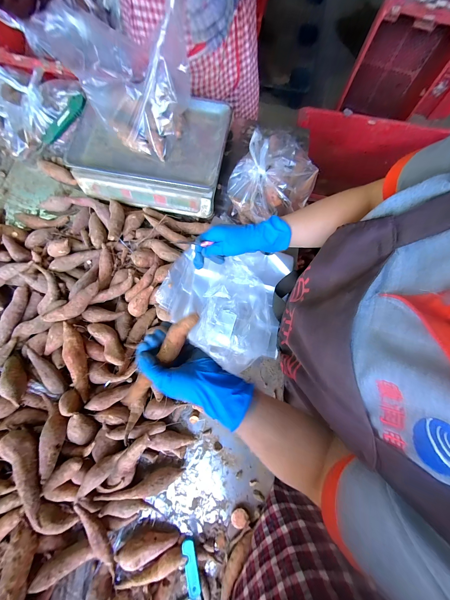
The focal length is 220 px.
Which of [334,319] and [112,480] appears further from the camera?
[112,480]

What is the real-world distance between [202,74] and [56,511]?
3.341 ft

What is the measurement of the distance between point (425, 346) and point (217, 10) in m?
0.52

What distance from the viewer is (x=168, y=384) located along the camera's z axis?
0.956 ft

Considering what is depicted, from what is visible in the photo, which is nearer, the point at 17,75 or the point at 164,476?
the point at 164,476

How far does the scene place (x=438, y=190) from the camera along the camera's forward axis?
0.18 metres

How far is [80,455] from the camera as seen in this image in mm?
404

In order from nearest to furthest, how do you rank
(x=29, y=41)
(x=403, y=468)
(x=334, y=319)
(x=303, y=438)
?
(x=403, y=468)
(x=334, y=319)
(x=303, y=438)
(x=29, y=41)

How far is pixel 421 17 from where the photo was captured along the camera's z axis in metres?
1.06

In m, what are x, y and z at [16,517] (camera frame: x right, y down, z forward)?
(-0.344, 0.358, 0.367)

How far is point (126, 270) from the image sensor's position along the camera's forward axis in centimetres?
50.4

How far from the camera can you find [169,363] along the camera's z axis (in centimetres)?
31.1

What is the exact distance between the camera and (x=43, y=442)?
39.0cm

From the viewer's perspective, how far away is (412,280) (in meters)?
0.19

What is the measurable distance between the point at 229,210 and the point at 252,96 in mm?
454

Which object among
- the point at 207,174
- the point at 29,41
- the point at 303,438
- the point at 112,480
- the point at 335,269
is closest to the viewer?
the point at 335,269

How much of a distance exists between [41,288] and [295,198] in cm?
57.3

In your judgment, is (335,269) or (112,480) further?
(112,480)

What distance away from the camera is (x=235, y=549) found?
15.97 inches

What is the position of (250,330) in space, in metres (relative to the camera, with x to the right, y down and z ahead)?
(0.056, 0.068, 0.489)

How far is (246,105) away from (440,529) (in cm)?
97.6

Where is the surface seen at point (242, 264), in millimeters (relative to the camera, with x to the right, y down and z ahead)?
(40, -82, 507)

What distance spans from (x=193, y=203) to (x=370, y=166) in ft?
3.23
